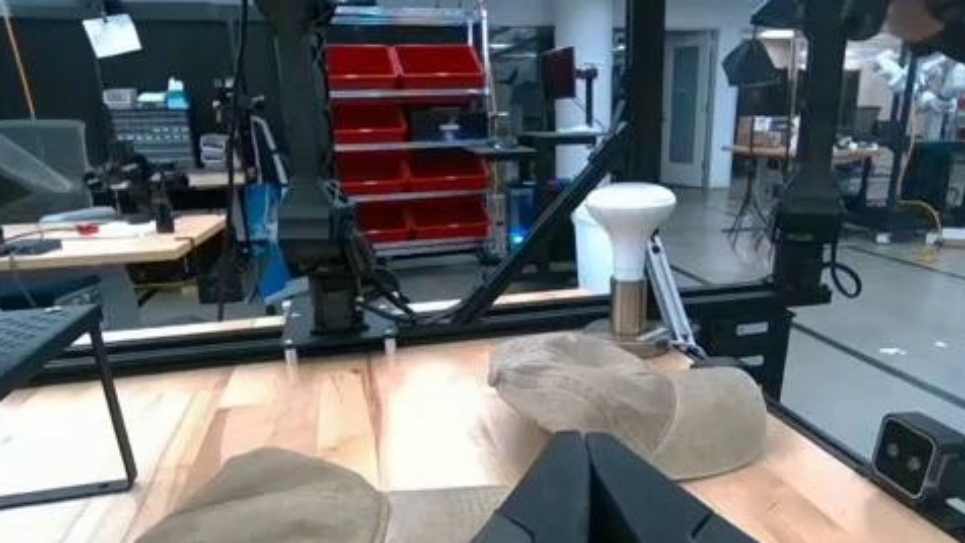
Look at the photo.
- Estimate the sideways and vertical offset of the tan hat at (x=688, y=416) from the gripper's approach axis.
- right by 10.6 centimeters and down by 15.4 centimeters
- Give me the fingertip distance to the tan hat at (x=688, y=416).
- ~39.1 centimeters
